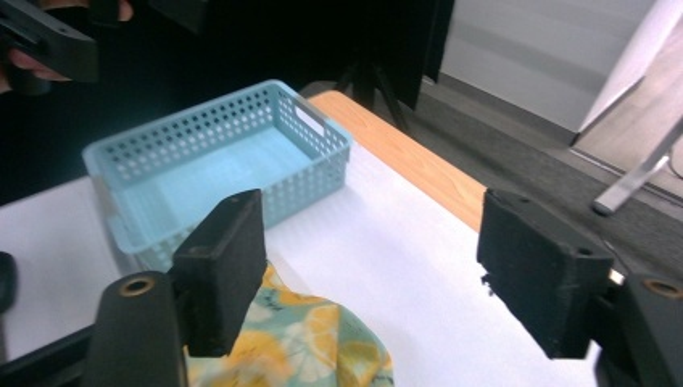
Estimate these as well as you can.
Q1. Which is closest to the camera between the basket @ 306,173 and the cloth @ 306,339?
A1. The closer one is the cloth.

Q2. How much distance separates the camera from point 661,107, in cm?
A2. It's 174.3 centimeters away.

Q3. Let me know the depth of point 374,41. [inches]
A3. Approximately 57.6 inches.

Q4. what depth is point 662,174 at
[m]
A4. Around 1.404 meters.

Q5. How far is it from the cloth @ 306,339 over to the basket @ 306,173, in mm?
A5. About 225 millimeters.

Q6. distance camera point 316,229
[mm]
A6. Approximately 457 millimeters.

